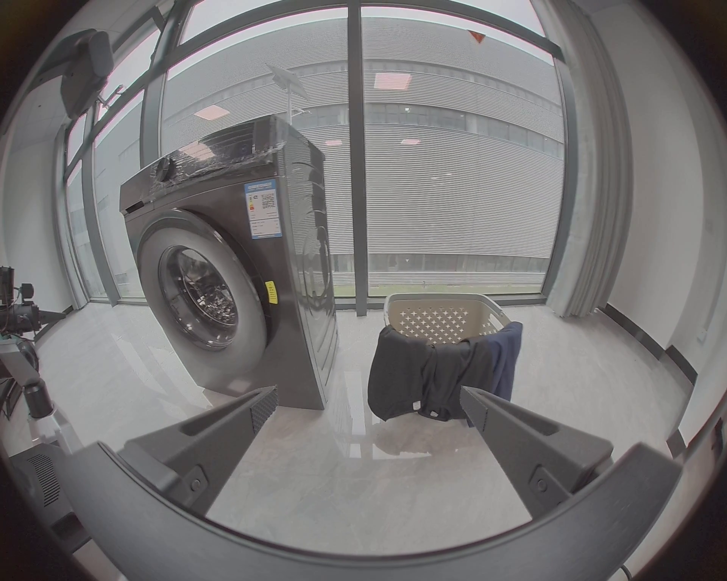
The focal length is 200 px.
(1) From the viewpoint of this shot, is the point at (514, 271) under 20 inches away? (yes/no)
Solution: no
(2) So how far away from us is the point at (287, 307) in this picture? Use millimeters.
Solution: around 427 millimeters
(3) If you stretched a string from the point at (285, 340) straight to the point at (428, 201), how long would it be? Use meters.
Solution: around 1.030 meters
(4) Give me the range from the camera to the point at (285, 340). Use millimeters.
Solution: around 471 millimeters
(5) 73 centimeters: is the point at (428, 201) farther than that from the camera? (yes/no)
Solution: yes
